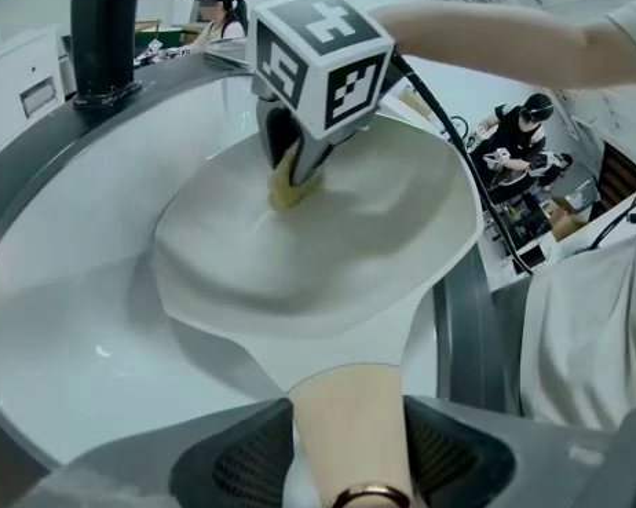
camera-to-spot at pixel (x=278, y=102) distance (millimetres)	181
camera depth of the spot at pixel (x=269, y=136) (millimetres)	222
the spot at pixel (x=271, y=114) distance from viewpoint (millimetres)	200
the spot at pixel (x=289, y=194) z distance from camera (millimetres)	262
the spot at pixel (x=289, y=194)–the spot at pixel (x=328, y=146) distance (millimetres)	86
the spot at pixel (x=328, y=146) or the spot at pixel (x=288, y=205) nearer camera	spot at pixel (x=328, y=146)
range to the spot at pixel (x=304, y=149) (millimetres)	200
